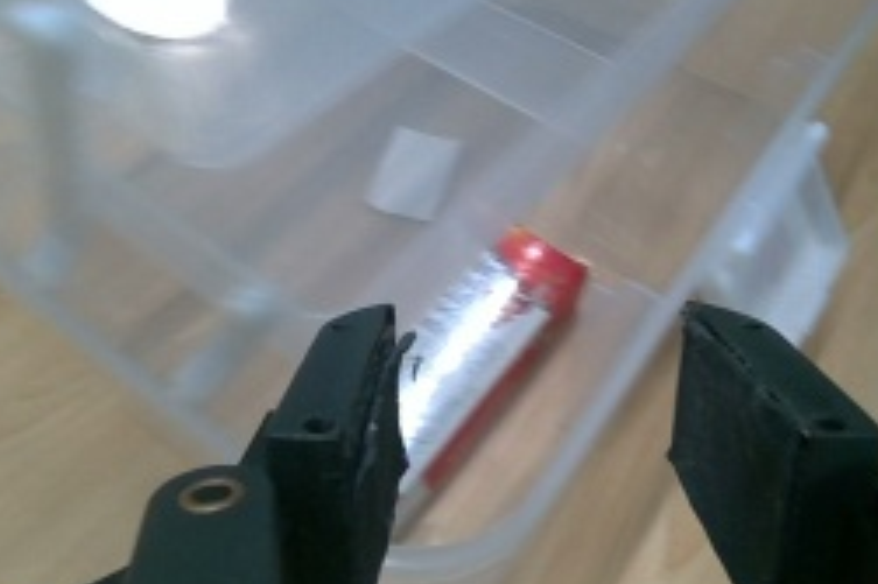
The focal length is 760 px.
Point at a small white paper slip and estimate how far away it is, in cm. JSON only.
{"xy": [414, 176], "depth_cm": 35.7}
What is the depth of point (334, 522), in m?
0.08
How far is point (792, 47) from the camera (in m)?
0.42
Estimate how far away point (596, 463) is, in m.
0.28
